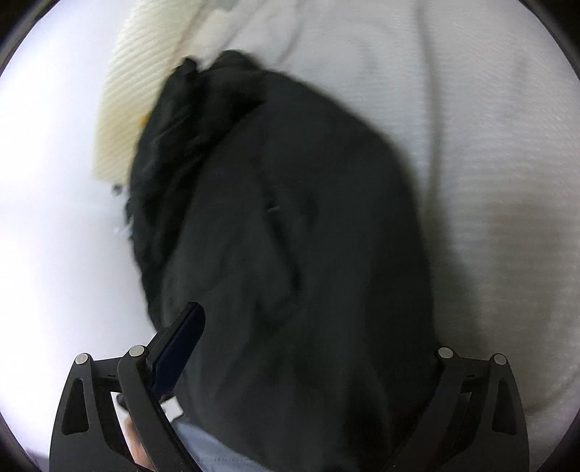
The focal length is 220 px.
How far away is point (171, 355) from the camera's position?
7.7 centimetres

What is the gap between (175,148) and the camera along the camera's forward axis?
250 mm

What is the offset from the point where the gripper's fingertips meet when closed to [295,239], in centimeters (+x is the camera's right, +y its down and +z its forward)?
(0.2, -3.8, 0.0)

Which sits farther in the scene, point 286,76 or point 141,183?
point 141,183

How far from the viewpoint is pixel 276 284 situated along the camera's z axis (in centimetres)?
13.0

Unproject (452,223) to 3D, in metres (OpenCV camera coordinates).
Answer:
(0.081, -0.009, 0.088)

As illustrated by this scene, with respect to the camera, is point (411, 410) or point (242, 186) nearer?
point (411, 410)

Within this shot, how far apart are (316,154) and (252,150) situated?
3.09 inches

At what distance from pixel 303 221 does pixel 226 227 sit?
0.09 m

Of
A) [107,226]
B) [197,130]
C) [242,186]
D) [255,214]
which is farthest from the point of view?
[107,226]

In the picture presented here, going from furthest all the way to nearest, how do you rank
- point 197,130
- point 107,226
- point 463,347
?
1. point 107,226
2. point 197,130
3. point 463,347

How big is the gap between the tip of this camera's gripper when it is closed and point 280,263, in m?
0.03

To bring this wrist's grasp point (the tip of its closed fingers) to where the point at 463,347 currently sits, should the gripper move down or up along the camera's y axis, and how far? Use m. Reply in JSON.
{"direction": "down", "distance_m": 0.017}

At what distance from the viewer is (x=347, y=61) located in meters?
0.13

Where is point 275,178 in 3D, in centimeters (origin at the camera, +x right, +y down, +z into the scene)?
(-1.0, -4.5, 15.4)

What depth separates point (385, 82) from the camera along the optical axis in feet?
0.37

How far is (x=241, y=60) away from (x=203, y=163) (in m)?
0.18

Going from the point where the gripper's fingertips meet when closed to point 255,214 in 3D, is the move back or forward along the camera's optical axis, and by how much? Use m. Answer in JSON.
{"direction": "forward", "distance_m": 0.030}

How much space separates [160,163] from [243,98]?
149 millimetres

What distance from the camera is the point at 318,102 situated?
0.14 metres

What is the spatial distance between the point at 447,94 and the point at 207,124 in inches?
9.87

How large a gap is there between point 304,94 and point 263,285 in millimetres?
149

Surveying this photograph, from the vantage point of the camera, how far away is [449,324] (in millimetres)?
85

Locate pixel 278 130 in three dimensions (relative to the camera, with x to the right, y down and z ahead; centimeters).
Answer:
(-0.9, -9.0, 16.3)

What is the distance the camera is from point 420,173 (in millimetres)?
100

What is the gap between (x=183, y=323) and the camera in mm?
96
